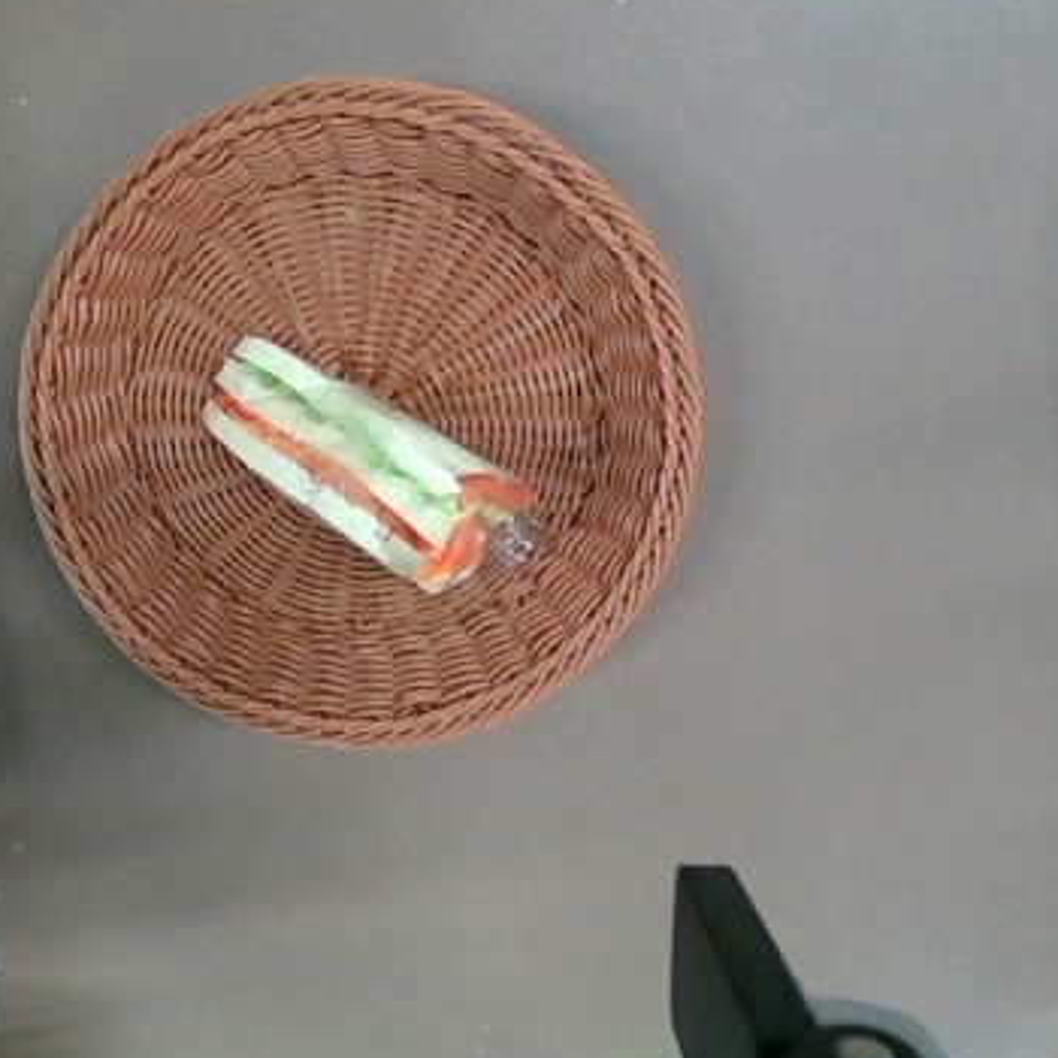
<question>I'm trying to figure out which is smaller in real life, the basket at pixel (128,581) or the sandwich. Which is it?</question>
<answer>The sandwich</answer>
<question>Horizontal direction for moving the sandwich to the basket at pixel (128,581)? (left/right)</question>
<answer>Left</answer>
